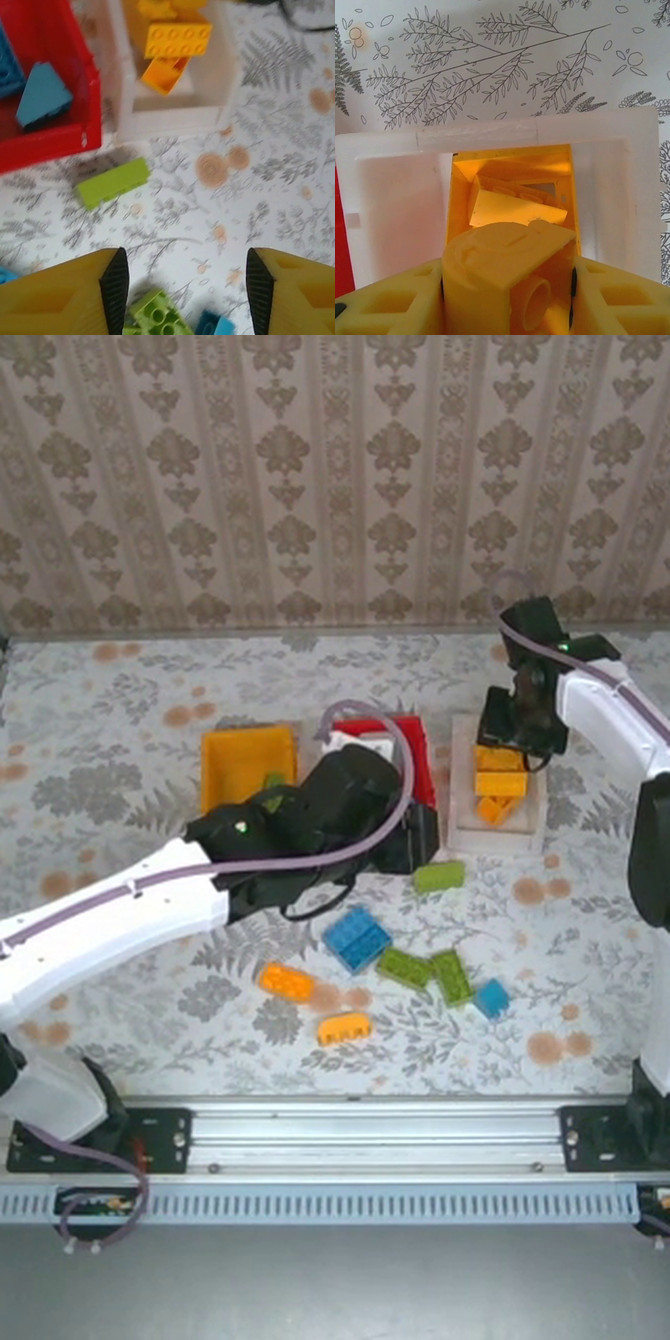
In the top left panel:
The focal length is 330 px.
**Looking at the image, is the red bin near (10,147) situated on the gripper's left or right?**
Left.

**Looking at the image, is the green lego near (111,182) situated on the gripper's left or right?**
Left.

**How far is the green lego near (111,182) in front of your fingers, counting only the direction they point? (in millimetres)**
165 mm.

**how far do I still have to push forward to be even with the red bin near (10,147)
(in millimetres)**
146 mm.

